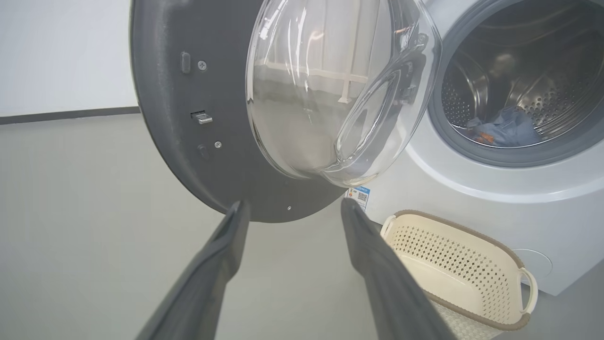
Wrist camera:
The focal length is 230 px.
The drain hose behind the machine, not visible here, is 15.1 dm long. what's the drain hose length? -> The drain hose is 15.1 dm long.
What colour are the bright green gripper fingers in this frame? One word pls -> Grey
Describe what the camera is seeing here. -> A gripper's two dark fingers point toward a front-loading washing machine with its round door open, some cloth in the drum and a cream plastic basket beneath it.
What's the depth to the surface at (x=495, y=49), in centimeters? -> About 61.4 cm from the camera.
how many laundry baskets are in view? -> Just one
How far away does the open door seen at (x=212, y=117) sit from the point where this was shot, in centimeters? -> The open door seen at (x=212, y=117) sits about 20.1 cm away.
